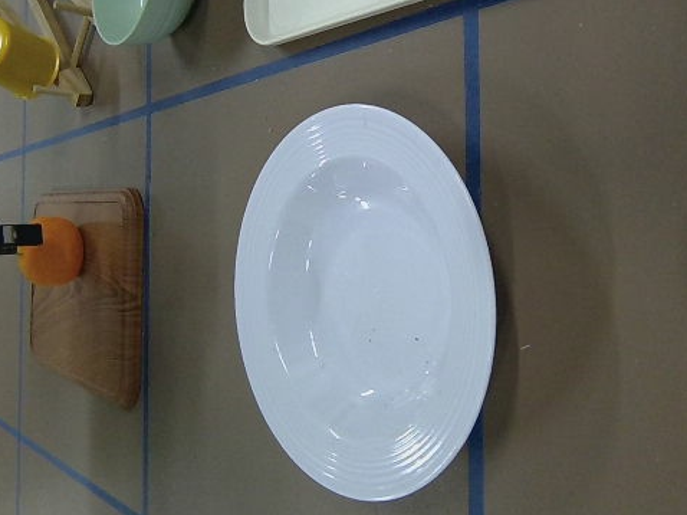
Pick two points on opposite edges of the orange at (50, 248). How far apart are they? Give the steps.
Physical span ~ 7.3 cm
Edge pixels: (50, 217), (50, 285)
Span in pixels = 285 - 217 = 68 px
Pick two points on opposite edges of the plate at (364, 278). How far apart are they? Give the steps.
Physical span ~ 21.7 cm
Edge pixels: (365, 105), (365, 499)
Span in pixels = 499 - 105 = 394 px
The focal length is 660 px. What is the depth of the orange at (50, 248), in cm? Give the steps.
Depth = focal length * physical span / span in pixels = 660 * 7.3 / 68 = 70.9 cm
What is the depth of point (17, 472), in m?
0.93
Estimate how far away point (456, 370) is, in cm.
33.1
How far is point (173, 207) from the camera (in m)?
0.61
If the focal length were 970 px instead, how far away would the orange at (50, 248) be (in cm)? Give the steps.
Depth = focal length * physical span / span in pixels = 970 * 7.3 / 68 = 104.1 cm
